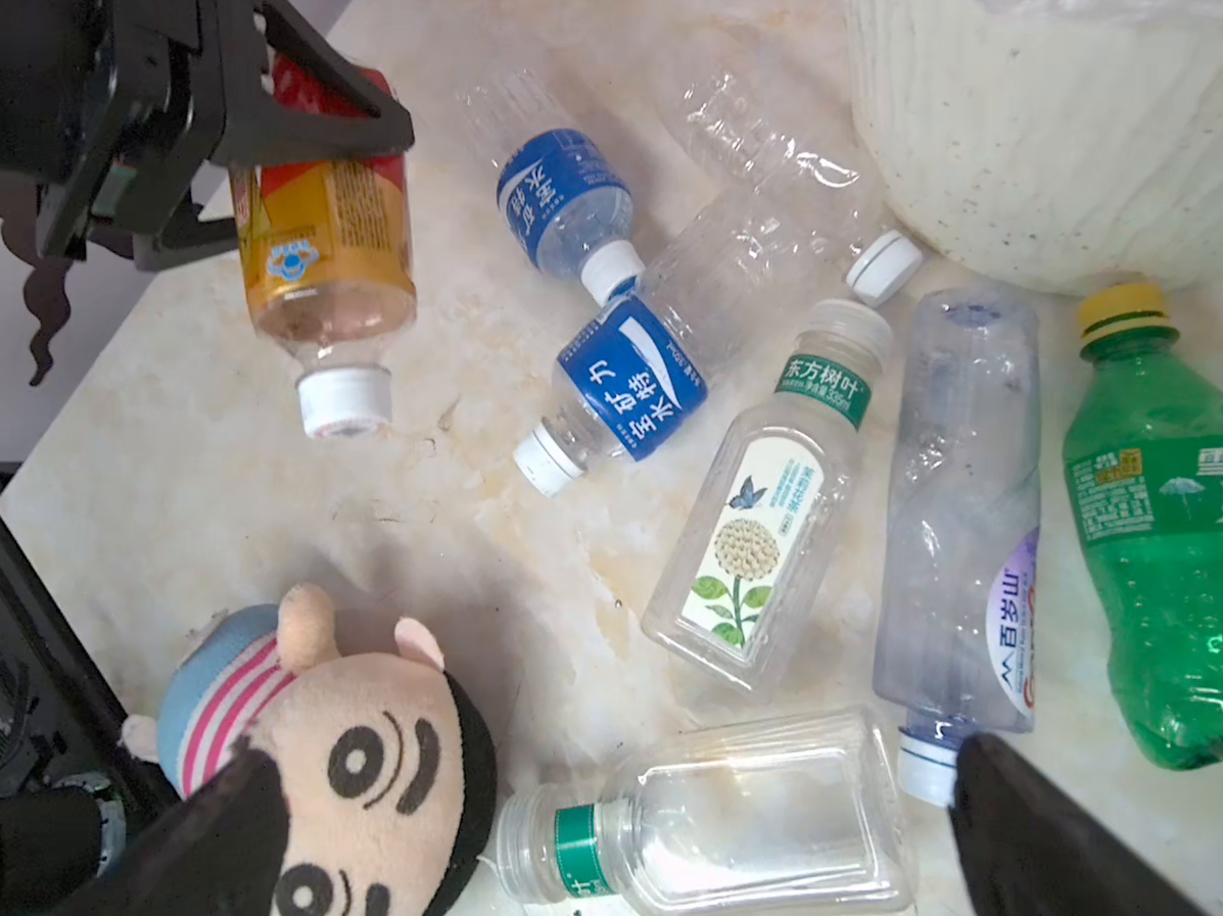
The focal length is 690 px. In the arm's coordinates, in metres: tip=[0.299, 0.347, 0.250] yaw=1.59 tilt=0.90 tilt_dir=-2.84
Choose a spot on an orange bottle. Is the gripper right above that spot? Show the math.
Orange bottle: at (322, 257)
Spot straight below the gripper: (781, 710)
Gap right in the image ≈ -0.124 m
Gap up in the image ≈ 0.138 m
Image right, in the arm's axes = (cos(yaw), sin(yaw)) = (cos(1.59), sin(1.59)) = (-0.019, 1.000)
Image up, in the arm's axes = (-sin(yaw), cos(yaw)) = (-1.000, -0.019)
Move = gap right × image right + gap up × image up = -0.124 × (-0.019, 1.000) + 0.138 × (-1.000, -0.019) = (-0.136, -0.127) m
Goal = tip + move = (0.299, 0.347) + (-0.136, -0.127) = (0.163, 0.220) m
Distance to move = √((-0.136)² + (-0.127)²) = 0.186 m
Lined up (within 0.02 m)? 0.186 ≥ 0.02, so no
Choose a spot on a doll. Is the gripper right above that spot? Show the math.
Doll: at (353, 780)
Spot straight below the gripper: (781, 710)
Gap right in the image ≈ -0.154 m
Gap up in the image ≈ -0.021 m
Image right, in the arm's axes = (cos(yaw), sin(yaw)) = (cos(1.59), sin(1.59)) = (-0.019, 1.000)
Image up, in the arm's axes = (-sin(yaw), cos(yaw)) = (-1.000, -0.019)
Move = gap right × image right + gap up × image up = -0.154 × (-0.019, 1.000) + (-0.021) × (-1.000, -0.019) = (0.024, -0.154) m
Goal = tip + move = (0.299, 0.347) + (0.024, -0.154) = (0.323, 0.193) m
Distance to move = √(0.024² + (-0.154)²) = 0.156 m
Lined up (within 0.02 m)? 0.156 ≥ 0.02, so no
